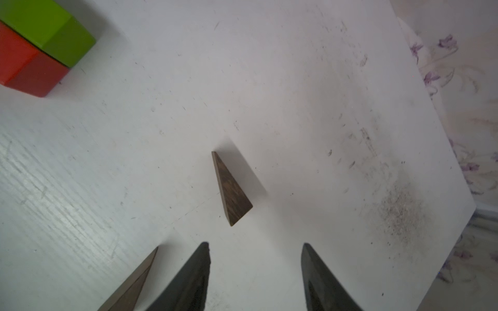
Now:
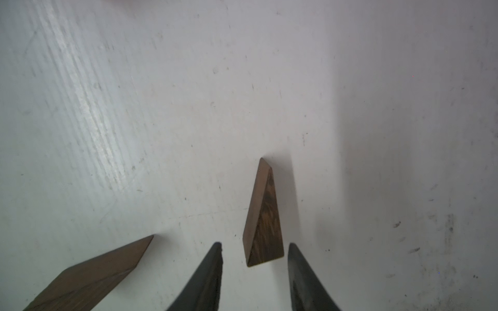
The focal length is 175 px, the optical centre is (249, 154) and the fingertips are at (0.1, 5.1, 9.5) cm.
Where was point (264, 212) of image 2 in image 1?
[224, 182]
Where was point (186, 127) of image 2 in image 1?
[149, 156]
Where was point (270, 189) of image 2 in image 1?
[221, 165]
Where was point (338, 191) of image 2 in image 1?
[277, 149]
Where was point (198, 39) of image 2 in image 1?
[132, 94]
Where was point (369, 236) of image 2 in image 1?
[315, 169]
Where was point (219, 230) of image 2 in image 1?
[205, 218]
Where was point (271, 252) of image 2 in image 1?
[242, 207]
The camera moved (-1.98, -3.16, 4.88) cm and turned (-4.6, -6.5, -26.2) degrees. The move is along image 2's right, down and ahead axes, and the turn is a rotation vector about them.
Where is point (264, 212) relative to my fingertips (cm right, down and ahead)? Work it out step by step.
Same point in image 1: (224, 182)
Lens distortion: small
Corrected for the turn = (224, 182) rotated by (4.6, 6.5, 26.2) degrees = (237, 159)
Disparity in y = 159 − 212 = -53 px
Pixels from centre = 159 − 154 = 5 px
Depth = (focal length × move down − pixels from centre × move ahead) ÷ disparity = (175 × (-3.16) − 5 × 4.88) ÷ (-53) = (-553 − 24.4) ÷ (-53) = -577.4 ÷ (-53) = 10.9 cm
Right of the camera ≈ 0.9 cm
Down from the camera ≈ 3.4 cm
Offset = (right, down, depth) − fingertips = (0.9, 3.4, 10.9) − (0.1, 5.1, 9.5) = (0.8, -1.7, 1.4) cm
Between the fingers? no
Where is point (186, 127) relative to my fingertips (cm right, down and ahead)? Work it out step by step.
Same point in image 1: (149, 156)
Lens distortion: small
Corrected for the turn = (149, 156) rotated by (4.6, 6.5, 26.2) degrees = (184, 104)
Disparity in y = 104 − 127 = -23 px
Pixels from centre = 104 − 154 = -50 px
Depth = (focal length × move down − pixels from centre × move ahead) ÷ disparity = (175 × (-3.16) − (-50) × 4.88) ÷ (-23) = (-553 − (-244)) ÷ (-23) = -309 ÷ (-23) = 13.4 cm
Right of the camera ≈ -4.8 cm
Down from the camera ≈ -1.9 cm
Offset = (right, down, depth) − fingertips = (-4.8, -1.9, 13.4) − (0.1, 5.1, 9.5) = (-4.9, -7.0, 3.9) cm
Between the fingers? no
